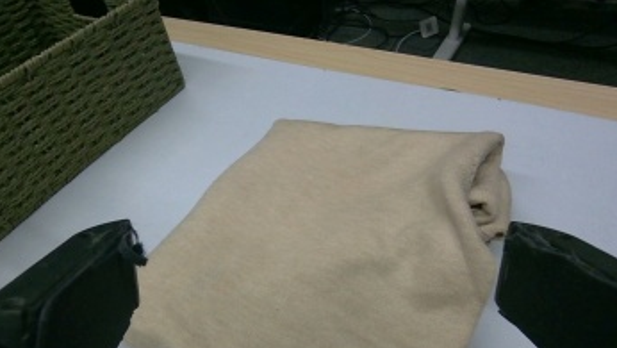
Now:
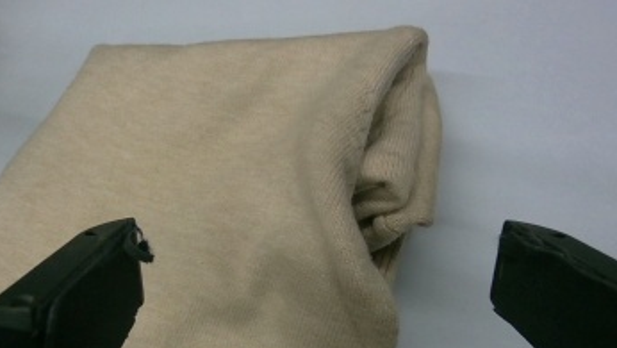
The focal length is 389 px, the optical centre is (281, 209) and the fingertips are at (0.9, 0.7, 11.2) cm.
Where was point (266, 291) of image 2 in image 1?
[405, 254]
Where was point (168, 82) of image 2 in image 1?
[336, 143]
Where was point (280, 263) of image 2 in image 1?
[416, 239]
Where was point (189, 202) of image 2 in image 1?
[352, 206]
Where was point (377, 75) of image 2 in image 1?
[479, 149]
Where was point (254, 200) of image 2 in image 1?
[396, 208]
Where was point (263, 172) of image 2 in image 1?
[401, 194]
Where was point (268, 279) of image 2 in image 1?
[408, 247]
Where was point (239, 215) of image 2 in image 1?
[388, 214]
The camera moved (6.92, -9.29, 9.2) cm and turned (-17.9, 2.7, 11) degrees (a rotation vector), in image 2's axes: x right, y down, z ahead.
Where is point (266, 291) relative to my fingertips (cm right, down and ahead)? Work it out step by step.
Match in image 1: (405, 254)
Lens distortion: small
With the camera's turn undone = (405, 254) rotated by (17.9, -2.7, -11) degrees = (382, 109)
Parallax in y = 109 - 291 = -182 px
Pixels from centre = 109 - 209 = -100 px
Depth = (focal length × move down - pixels from centre × move ahead) / parallax = (389 × (-9.29) - (-100) × 9.2) / (-182) = (-3613.81 - (-920)) / (-182) = -2693.81 / (-182) = 14.8 cm
Right of the camera = (x - centre x) × depth / focal length = (266 - 281) × 14.8 / 389 = -0.6 cm
Down from the camera = (y - centre y) × depth / focal length = (291 - 209) × 14.8 / 389 = 3.1 cm
From the fingertips = (right, down, depth) - fingertips = (-0.6, 3.1, 14.8) - (0.9, 0.7, 11.2) = (-1.5, 2.4, 3.6) cm
Is that point where the fingertips would close? no
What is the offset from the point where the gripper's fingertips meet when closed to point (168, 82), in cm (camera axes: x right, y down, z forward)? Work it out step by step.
Match in image 1: (336, 143)
Lens distortion: small
With the camera's turn undone = (336, 143) rotated by (17.9, -2.7, -11) degrees = (295, -1)
Parallax in x = 295 - 168 = 127 px
Pixels from centre = 295 - 281 = 14 px
Depth = (focal length × move right - pixels from centre × move ahead) / parallax = (389 × 6.92 - 14 × 9.2) / 127 = (2691.88 - 128.8) / 127 = 2563.08 / 127 = 20.2 cm
Right of the camera = (x - centre x) × depth / focal length = (168 - 281) × 20.2 / 389 = -5.9 cm
Down from the camera = (y - centre y) × depth / focal length = (82 - 209) × 20.2 / 389 = -6.6 cm
From the fingertips = (right, down, depth) - fingertips = (-5.9, -6.6, 20.2) - (0.9, 0.7, 11.2) = (-6.8, -7.3, 9.0) cm
Is that point where the fingertips would close? no
